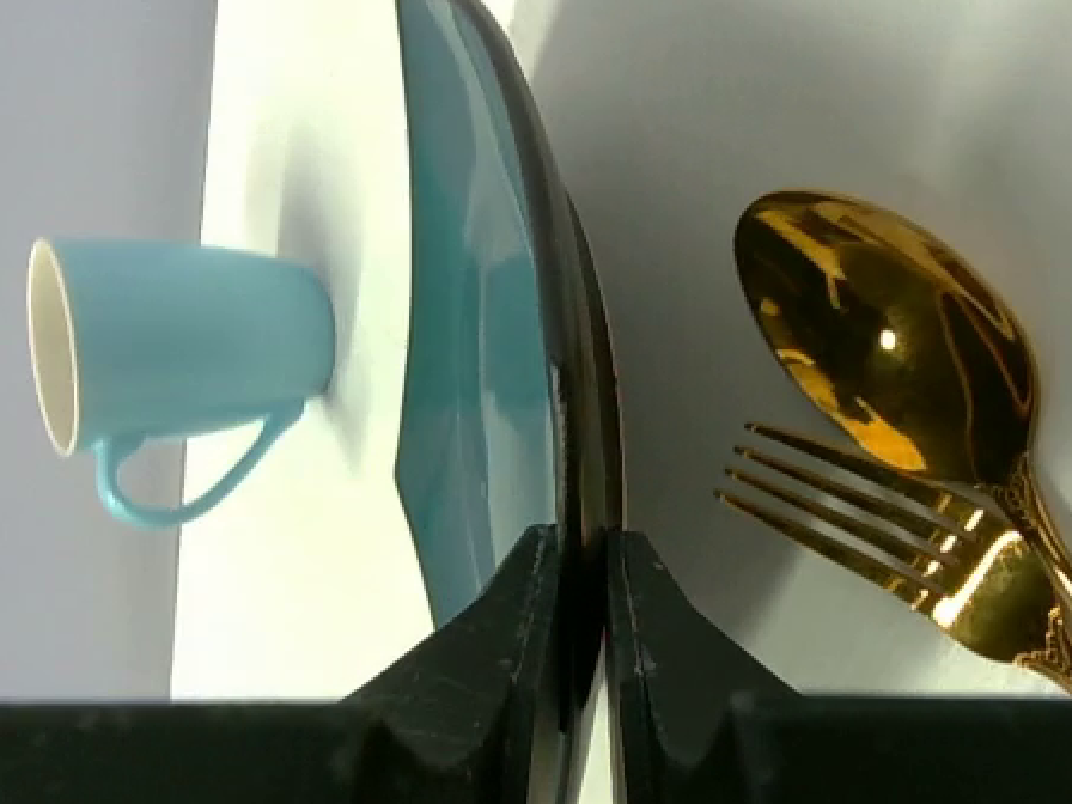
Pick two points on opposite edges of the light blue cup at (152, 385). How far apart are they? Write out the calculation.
Actual size ≈ 11.4 cm
Edge pixels: (36, 382), (321, 391)
Size in pixels = sqrt((321 - 36)^2 + (391 - 382)^2) = 285 px
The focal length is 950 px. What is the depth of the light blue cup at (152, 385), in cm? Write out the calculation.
Distance = focal length * actual size / size in pixels = 950 * 11.4 / 285 = 38.0 cm
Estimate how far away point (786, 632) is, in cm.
22.0
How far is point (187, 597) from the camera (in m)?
0.629
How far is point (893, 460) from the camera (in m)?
0.176
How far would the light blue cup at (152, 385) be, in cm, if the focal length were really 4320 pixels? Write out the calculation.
Distance = focal length * actual size / size in pixels = 4320 * 11.4 / 285 = 172.8 cm
